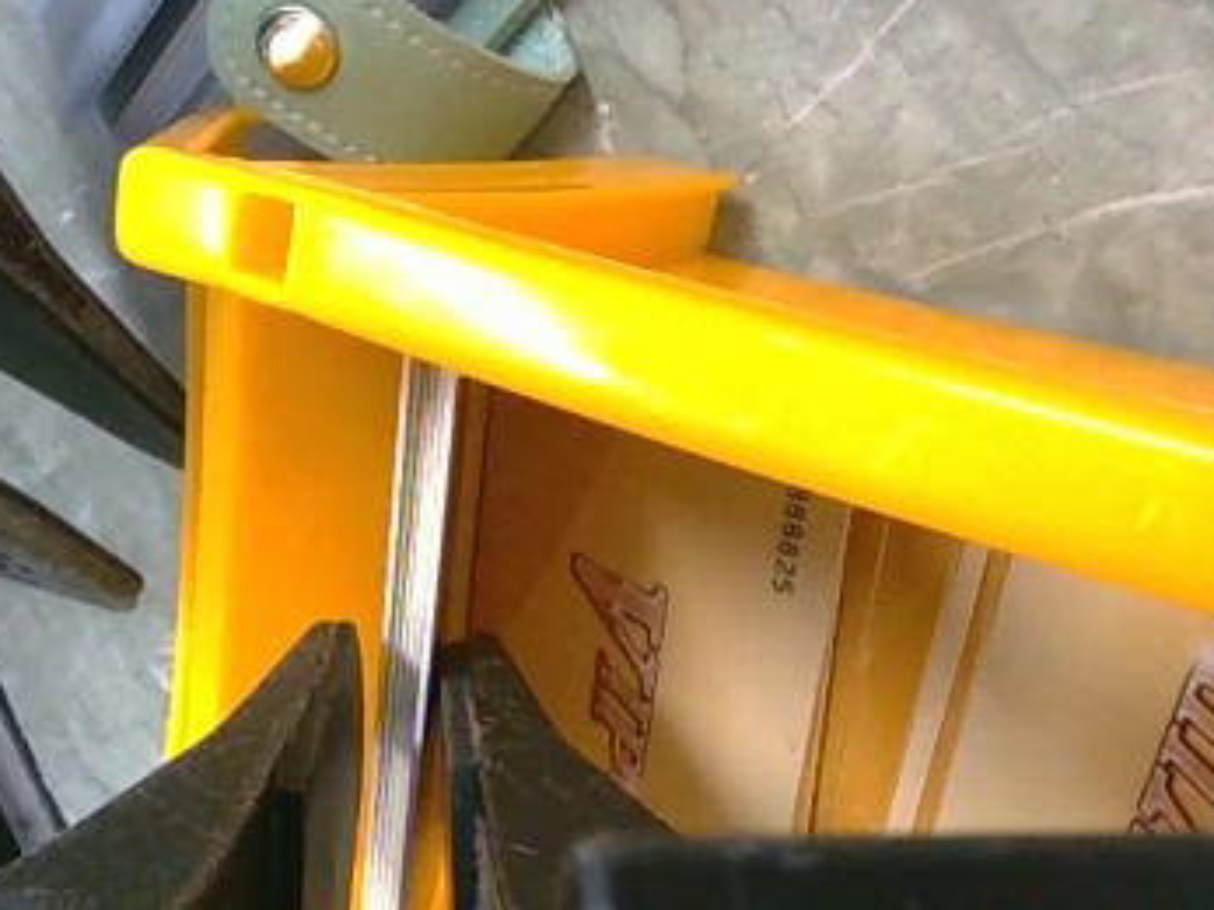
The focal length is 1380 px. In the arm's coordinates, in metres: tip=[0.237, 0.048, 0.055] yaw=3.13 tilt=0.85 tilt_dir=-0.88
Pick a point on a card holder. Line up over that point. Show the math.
Card holder: pixel (400, 78)
Where the gripper would land: (607, 553)
Offset right in the picture ≈ -0.019 m
Offset up in the picture ≈ 0.059 m
Picture right, in the arm's axes = (cos(yaw), sin(yaw)) = (cos(3.13), sin(3.13)) = (-1.000, 0.012)
Picture up, in the arm's axes = (-sin(yaw), cos(yaw)) = (-0.012, -1.000)
Move = offset right · picture right + offset up · picture up = -0.019 · (-1.000, 0.012) + 0.059 · (-0.012, -1.000) = (0.018, -0.059) m
Goal = tip + move = (0.237, 0.048) + (0.018, -0.059) = (0.255, -0.011) m
Length of the move = √(0.018² + (-0.059)²) = 0.062 m
Already lined up (within 0.02 m)? 0.062 ≥ 0.02, so no
